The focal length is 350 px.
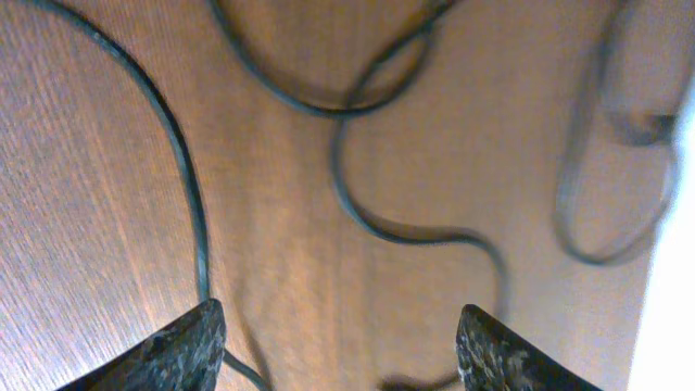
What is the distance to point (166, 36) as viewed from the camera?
174 millimetres

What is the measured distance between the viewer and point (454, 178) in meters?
0.270

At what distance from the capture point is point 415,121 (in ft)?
0.800

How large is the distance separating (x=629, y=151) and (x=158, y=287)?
1.421 feet

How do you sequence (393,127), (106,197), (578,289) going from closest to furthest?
(106,197)
(393,127)
(578,289)

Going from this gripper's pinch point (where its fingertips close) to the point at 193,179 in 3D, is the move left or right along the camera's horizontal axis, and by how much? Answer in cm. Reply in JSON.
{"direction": "left", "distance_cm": 8.5}

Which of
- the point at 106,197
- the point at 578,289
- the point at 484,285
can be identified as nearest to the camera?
the point at 106,197

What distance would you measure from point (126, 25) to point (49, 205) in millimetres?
96

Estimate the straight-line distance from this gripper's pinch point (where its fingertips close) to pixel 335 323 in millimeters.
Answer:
174

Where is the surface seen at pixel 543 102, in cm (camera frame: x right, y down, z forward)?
(16.1, -7.7, 28.9)

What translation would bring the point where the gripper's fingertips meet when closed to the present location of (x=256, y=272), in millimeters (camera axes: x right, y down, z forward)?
(-57, 15, 129)

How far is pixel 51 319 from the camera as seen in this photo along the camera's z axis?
18.4 centimetres

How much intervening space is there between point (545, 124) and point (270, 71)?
9.14 inches

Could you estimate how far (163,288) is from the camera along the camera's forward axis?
7.99 inches

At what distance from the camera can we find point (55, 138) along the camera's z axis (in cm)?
16.6

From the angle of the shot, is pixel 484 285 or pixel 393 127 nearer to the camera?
pixel 393 127

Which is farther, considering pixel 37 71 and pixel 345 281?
pixel 345 281

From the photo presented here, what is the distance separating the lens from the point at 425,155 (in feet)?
0.833

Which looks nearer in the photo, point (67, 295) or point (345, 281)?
point (67, 295)

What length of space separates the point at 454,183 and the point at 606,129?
0.593 feet

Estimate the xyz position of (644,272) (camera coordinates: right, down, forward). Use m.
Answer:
(0.362, 0.093, 0.426)

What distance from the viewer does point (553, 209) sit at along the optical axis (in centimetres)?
32.7

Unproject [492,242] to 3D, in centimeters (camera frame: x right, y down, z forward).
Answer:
(12.5, 4.0, 30.5)

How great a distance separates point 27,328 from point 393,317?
8.91 inches

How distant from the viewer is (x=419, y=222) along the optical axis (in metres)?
0.267

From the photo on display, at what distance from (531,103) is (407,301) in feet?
0.618

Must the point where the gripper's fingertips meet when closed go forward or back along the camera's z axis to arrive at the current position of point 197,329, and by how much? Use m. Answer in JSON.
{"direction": "back", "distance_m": 0.020}
